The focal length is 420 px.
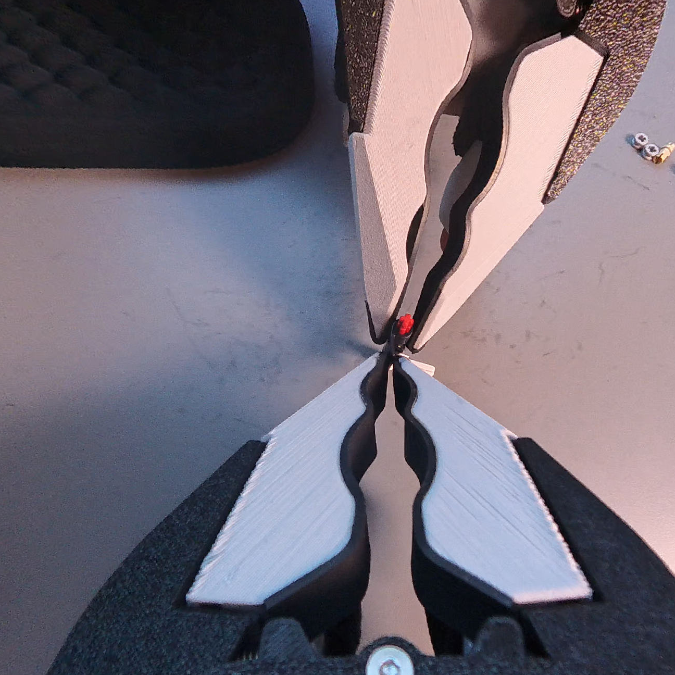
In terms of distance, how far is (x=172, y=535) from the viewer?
0.07 metres

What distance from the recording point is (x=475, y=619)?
5.9 centimetres

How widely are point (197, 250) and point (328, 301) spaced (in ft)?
0.21

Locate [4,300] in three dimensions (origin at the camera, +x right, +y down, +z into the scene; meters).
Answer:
(-0.134, -0.011, 0.198)

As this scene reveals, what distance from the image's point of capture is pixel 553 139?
0.431ft

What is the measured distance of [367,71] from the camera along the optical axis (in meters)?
0.12

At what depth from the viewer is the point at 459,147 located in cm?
16.4

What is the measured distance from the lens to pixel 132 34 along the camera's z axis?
231 mm

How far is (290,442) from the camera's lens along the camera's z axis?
9.5cm

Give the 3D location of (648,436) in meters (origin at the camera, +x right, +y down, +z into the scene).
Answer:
(0.136, 0.043, 0.161)

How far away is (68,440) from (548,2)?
0.21 m

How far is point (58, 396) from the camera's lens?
0.590 feet

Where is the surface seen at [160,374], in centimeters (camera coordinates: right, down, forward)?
(-7.0, 1.8, 18.2)

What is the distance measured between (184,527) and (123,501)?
0.10 meters

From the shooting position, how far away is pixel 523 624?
52 mm
